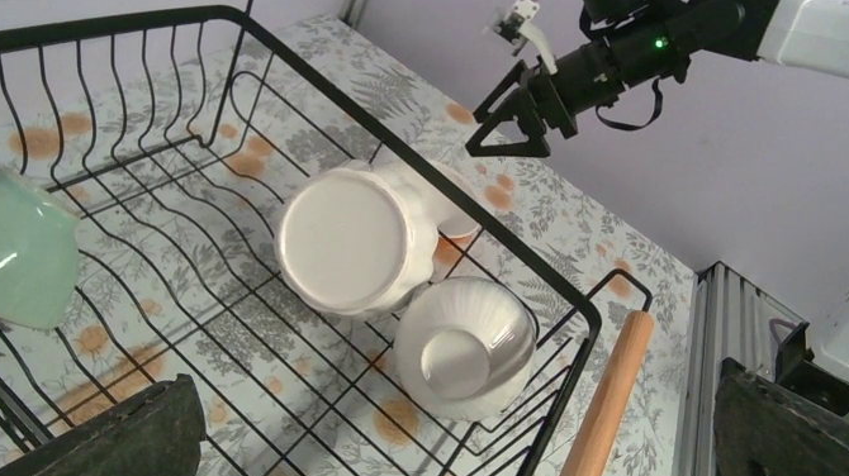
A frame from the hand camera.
Carrying the plain white bowl at (466, 331) to the rack at (190, 119) means a horizontal move to the left in the frame.
The vertical direction in the picture that takes the plain white bowl at (466, 331) to the rack at (190, 119) is up.
